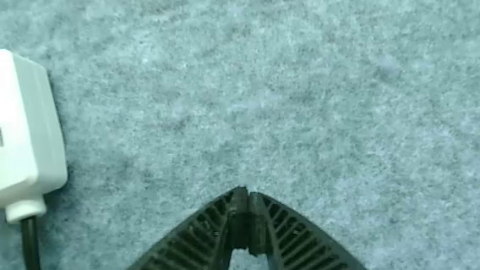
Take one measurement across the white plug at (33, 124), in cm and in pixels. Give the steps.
Actual span ≈ 5.8 cm
Edges: (33, 63), (33, 215)
Apparent span = 215 - 63 = 152 px
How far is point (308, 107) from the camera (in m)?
0.15
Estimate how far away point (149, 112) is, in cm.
15.2
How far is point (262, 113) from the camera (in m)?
0.15
